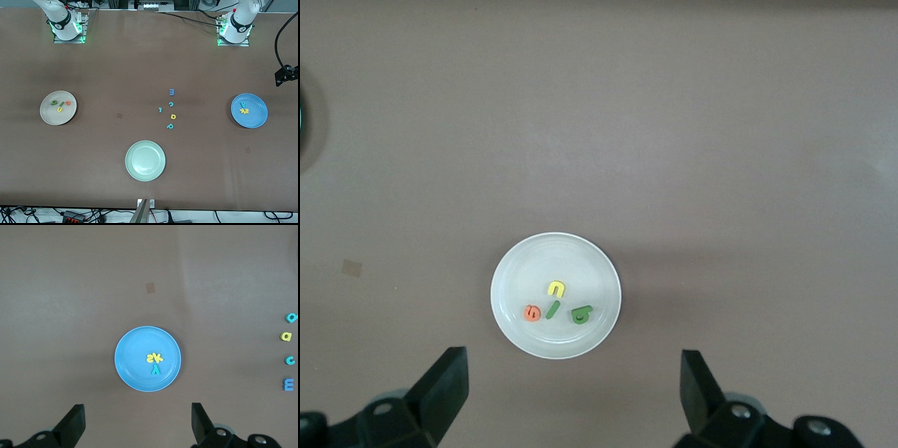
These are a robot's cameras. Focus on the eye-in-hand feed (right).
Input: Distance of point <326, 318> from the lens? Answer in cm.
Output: Approx. 58.0 centimetres
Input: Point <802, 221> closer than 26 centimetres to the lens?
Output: No
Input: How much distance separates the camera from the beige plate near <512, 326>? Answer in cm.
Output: Approx. 56.4 centimetres
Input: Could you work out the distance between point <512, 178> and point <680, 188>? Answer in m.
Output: Approx. 0.260 metres
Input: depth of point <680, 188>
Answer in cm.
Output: Approx. 55.7 centimetres
